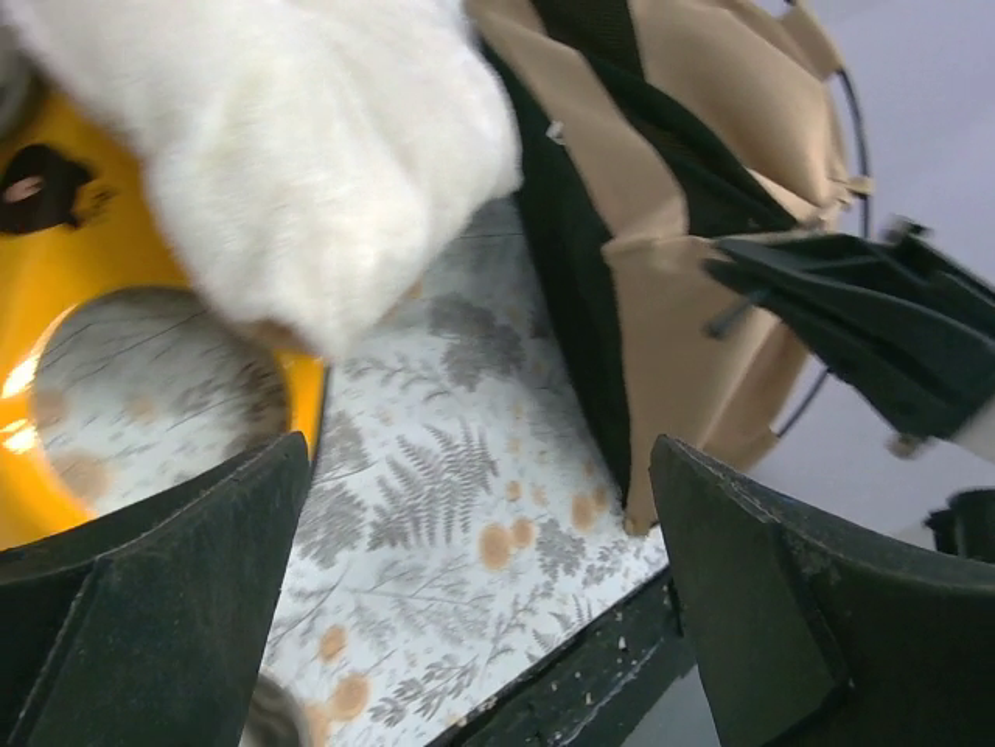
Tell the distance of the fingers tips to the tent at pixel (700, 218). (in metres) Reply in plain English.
Straight-line range from the fingertips to the tent at pixel (700, 218): 0.399 m.
